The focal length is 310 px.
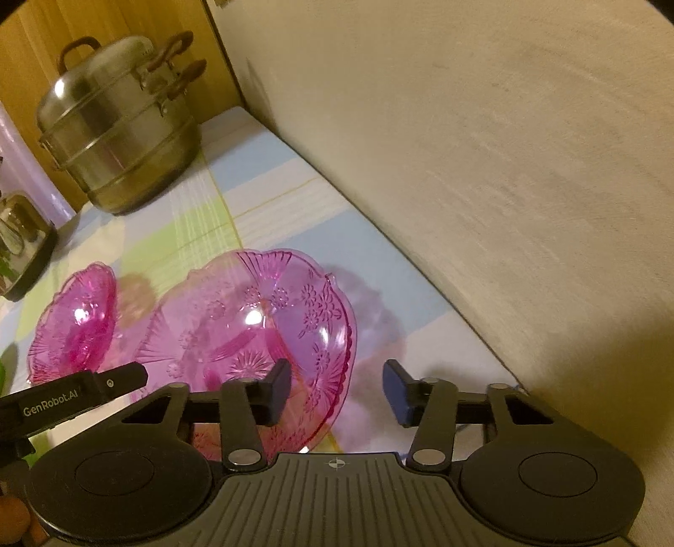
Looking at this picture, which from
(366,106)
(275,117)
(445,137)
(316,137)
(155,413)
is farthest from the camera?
(275,117)

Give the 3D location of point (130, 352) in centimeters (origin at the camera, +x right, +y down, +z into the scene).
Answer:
(-21.3, 6.5, 27.3)

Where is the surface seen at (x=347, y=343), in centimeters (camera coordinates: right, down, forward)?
(0.7, 3.1, 18.2)

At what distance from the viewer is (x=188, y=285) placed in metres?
0.248

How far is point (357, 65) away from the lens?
0.166 meters

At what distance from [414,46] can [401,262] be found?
0.174 metres

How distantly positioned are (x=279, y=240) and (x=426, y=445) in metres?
0.274

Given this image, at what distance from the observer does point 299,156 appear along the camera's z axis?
1.325 ft

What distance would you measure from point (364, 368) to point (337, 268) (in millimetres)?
95

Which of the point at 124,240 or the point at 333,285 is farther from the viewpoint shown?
the point at 124,240

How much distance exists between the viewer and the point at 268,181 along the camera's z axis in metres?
0.379

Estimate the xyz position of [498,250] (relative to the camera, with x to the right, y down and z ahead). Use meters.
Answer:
(0.085, -0.021, 0.149)

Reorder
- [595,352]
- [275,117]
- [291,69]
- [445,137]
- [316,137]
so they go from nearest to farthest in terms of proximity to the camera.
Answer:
[595,352] → [445,137] → [291,69] → [316,137] → [275,117]

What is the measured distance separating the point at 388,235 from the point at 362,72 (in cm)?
15.3

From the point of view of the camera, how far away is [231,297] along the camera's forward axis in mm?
254

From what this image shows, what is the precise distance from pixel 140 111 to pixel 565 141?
50.3cm

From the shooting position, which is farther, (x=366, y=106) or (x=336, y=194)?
(x=336, y=194)

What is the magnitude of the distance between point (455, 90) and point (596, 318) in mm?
117

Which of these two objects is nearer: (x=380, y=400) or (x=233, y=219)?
(x=380, y=400)

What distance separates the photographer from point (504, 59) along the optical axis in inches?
3.09

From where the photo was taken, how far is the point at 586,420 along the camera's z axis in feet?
0.405

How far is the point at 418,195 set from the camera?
0.201 metres

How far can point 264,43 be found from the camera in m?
0.290
